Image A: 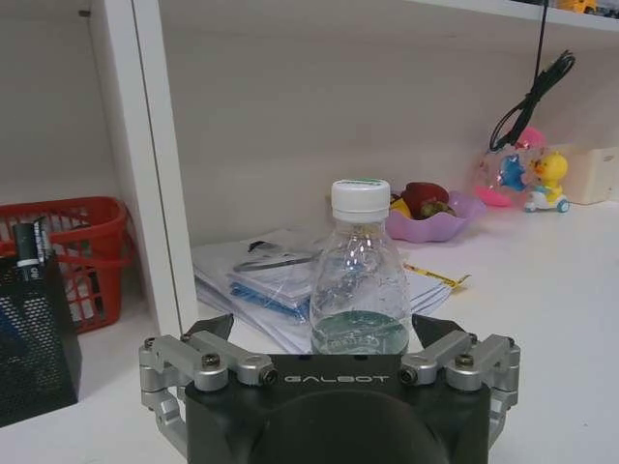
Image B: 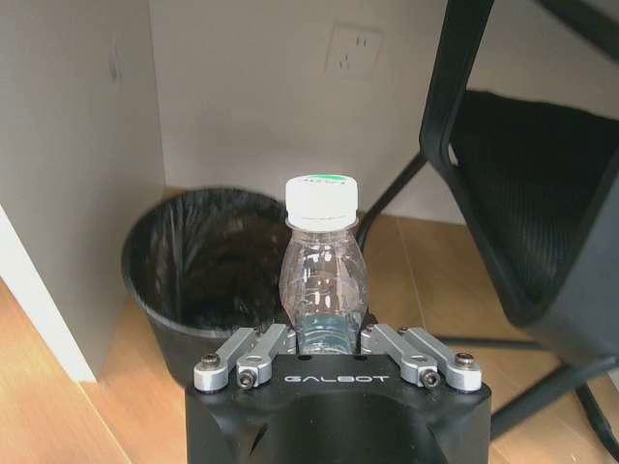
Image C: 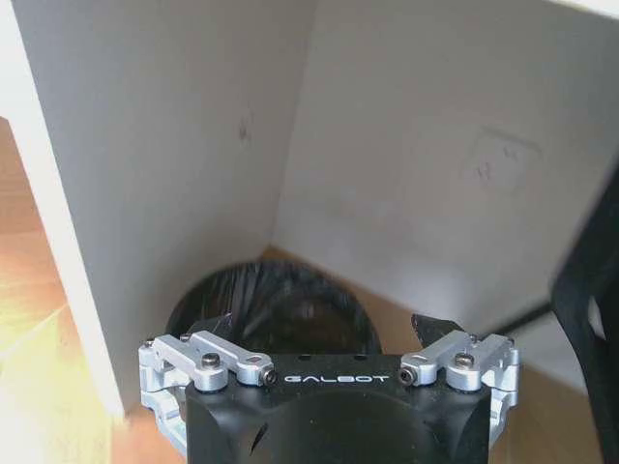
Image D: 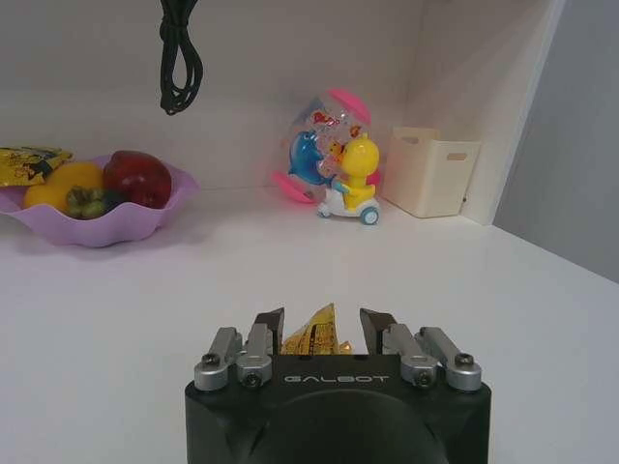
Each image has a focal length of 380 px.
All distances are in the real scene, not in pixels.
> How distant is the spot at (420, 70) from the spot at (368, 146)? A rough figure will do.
Straight line: 27 cm.
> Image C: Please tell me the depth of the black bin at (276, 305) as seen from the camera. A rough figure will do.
Roughly 53 cm.
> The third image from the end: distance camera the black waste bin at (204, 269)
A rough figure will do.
It's 61 cm away.
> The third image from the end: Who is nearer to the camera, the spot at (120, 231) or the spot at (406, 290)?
Pretty sure it's the spot at (120, 231).
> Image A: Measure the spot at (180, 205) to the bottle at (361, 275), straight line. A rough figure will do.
I'd say 20 cm.
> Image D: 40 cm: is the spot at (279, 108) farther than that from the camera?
Yes
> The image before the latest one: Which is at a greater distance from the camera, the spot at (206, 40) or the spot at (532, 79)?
I think the spot at (532, 79).
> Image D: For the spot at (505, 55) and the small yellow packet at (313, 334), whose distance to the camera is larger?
The spot at (505, 55) is more distant.
